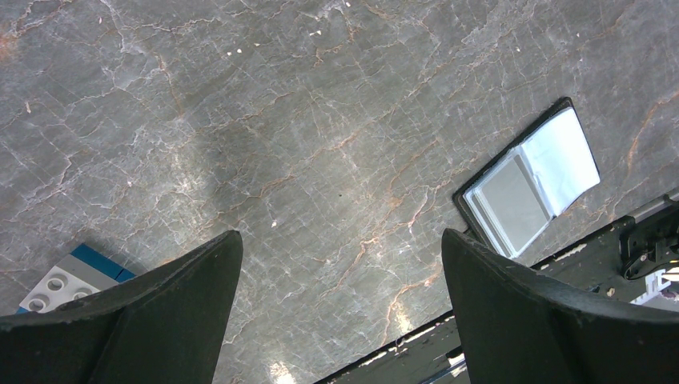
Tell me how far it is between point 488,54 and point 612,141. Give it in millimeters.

Approx. 191 mm

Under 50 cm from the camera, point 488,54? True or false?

True

